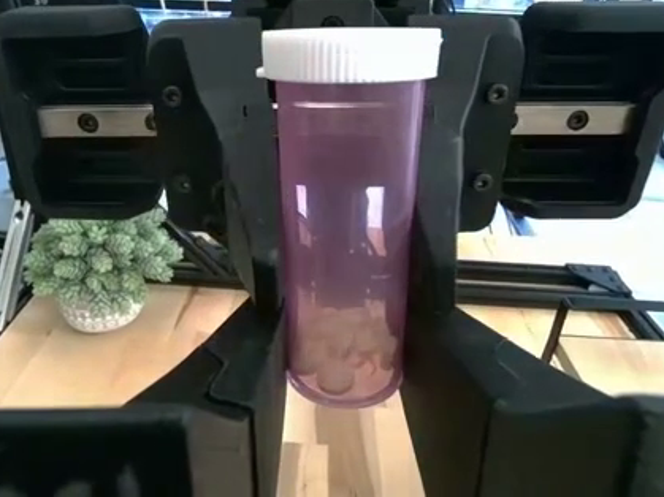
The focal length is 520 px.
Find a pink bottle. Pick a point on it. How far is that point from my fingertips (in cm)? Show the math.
Where the fingertips would meet: at (341, 299), depth: about 10.9 cm
Pink bottle: at (351, 75), depth: about 7.6 cm
Forward = object depth - fingertip depth = 7.6 - 10.9 = -3.3 cm
Right of the fingertips: about -0.2 cm
Down from the fingertips: about -3.9 cm
Straight-line distance = sqrt(forward^2 + right^2 + down^2) = sqrt((-3.3)^2 + (-0.2)^2 + (-3.9)^2) = 5.1 cm
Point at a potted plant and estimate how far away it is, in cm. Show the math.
Position in the image: (94, 258)
Edge pixels: (27, 281), (169, 266)
Apparent size = sqrt((169 - 27)^2 + (281 - 266)^2) = 143 px
Physical size: about 14.1 cm
Depth = focal length * physical size / apparent size = 520 * 14.1 / 143 = 51.3 cm
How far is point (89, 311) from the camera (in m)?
0.532
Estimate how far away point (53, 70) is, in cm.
14.2
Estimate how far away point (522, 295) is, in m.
0.648
